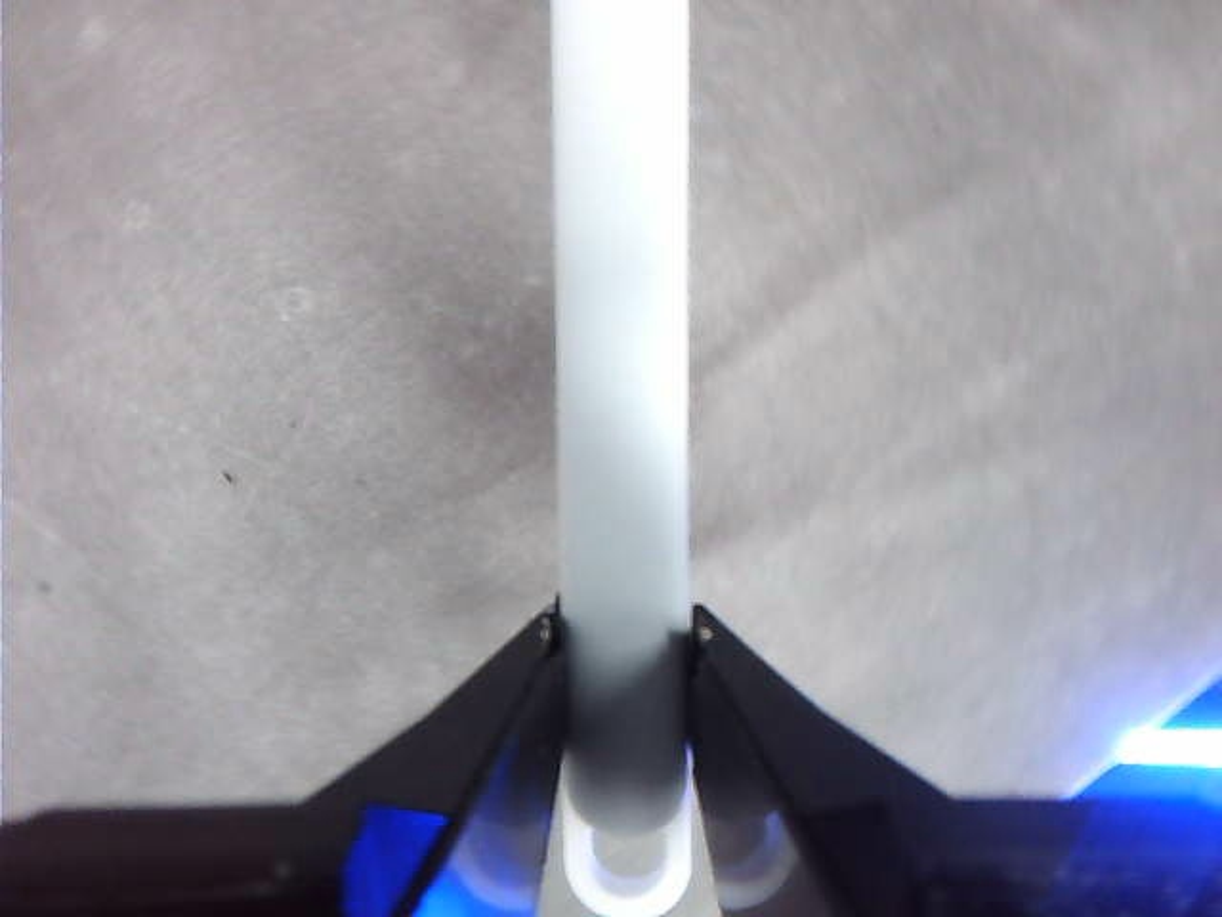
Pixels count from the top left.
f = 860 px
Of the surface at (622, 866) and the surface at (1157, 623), the surface at (622, 866) is higher.
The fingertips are 16.5 centimeters off the floor.
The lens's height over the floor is 29.1 centimeters.
